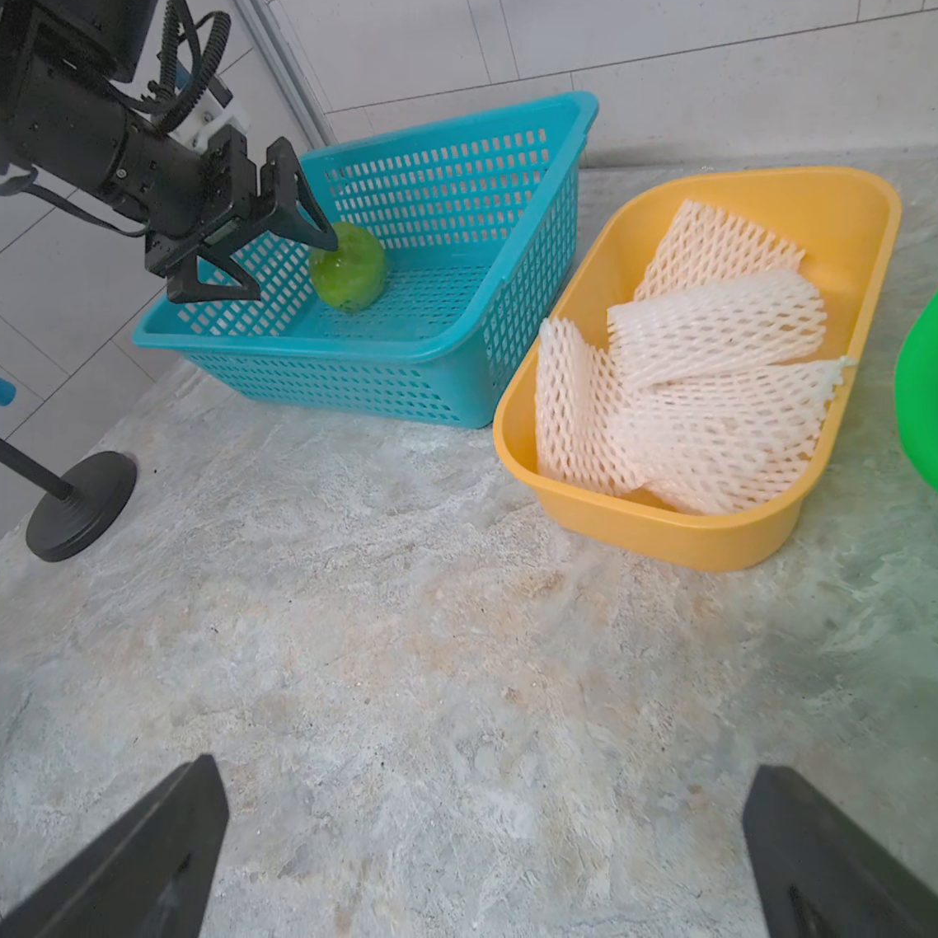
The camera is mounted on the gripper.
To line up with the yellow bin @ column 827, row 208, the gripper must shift right.
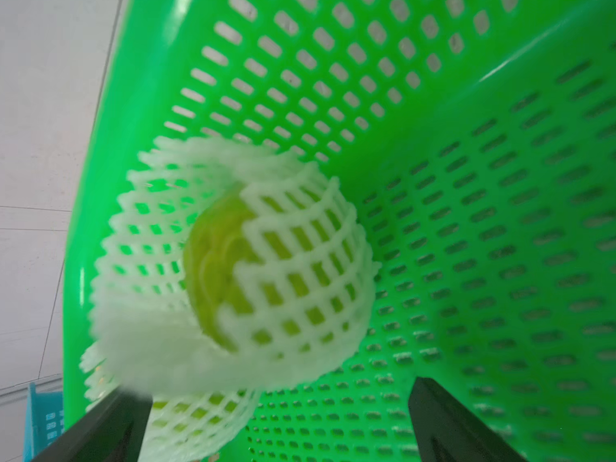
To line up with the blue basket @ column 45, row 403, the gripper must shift left.
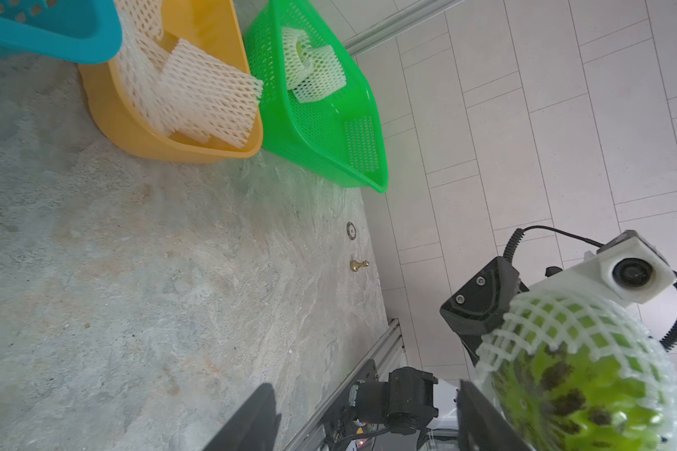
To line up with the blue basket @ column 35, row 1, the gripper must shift left.
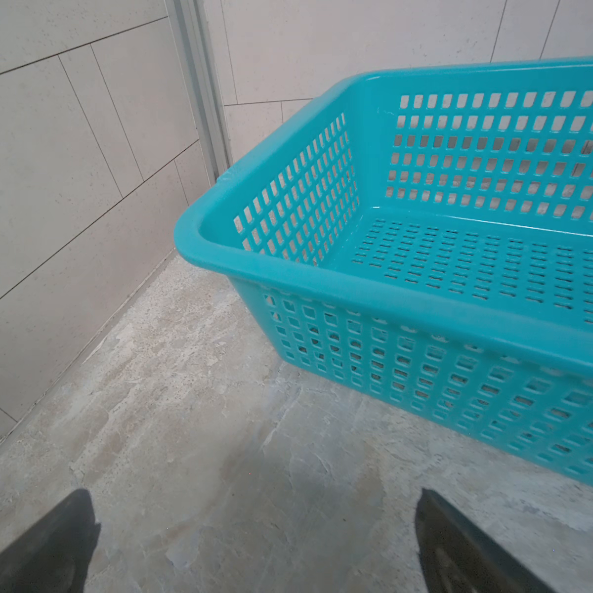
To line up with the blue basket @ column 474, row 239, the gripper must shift right.
